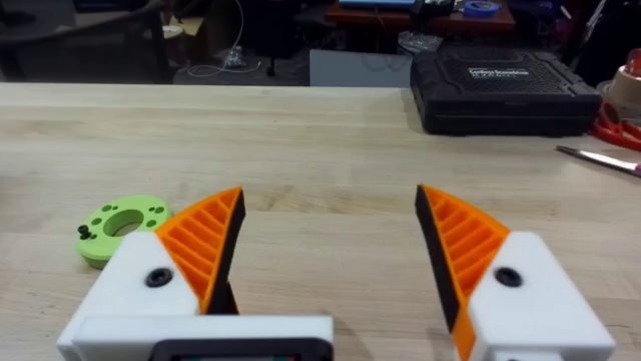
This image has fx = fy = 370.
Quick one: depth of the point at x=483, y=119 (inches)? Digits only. 19.7
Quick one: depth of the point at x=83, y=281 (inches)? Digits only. 13.4
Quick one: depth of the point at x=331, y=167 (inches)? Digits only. 18.4
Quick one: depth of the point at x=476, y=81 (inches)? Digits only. 20.3
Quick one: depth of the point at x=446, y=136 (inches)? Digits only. 20.4
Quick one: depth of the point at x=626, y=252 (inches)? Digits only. 14.0
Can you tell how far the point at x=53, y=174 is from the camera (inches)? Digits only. 18.4
